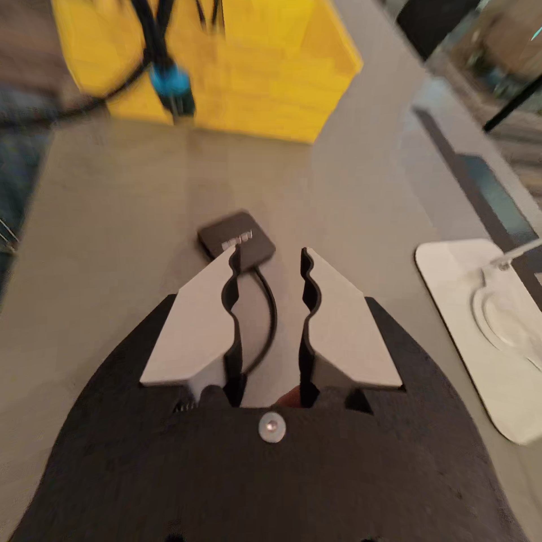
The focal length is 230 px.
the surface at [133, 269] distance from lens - 0.203m
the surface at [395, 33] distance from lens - 0.650m
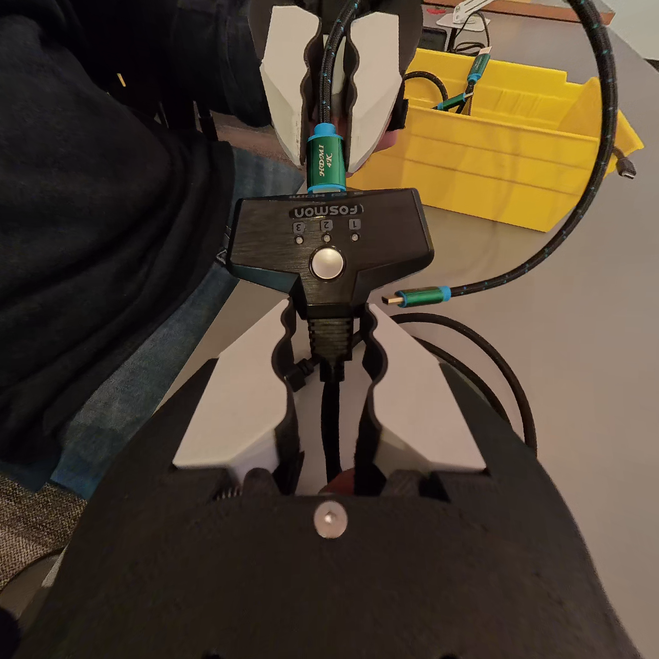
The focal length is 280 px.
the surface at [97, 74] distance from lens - 0.290m
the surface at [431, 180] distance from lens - 0.325m
